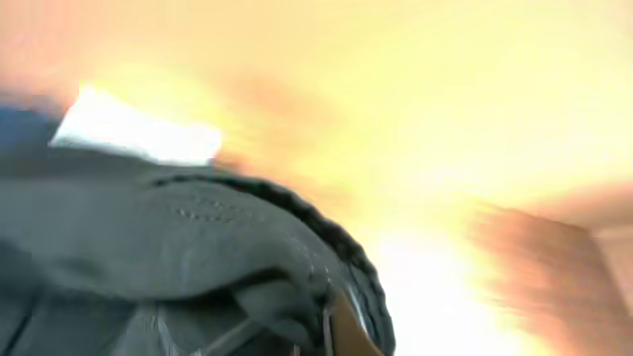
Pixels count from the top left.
Which is closer: point 445,88, point 95,46? Answer: point 95,46
how far away is point 543,180 from the camera in this shot
Use inches. Answer: 26.2 inches
Estimate depth: point 127,45. Use inches. Answer: 13.9 inches
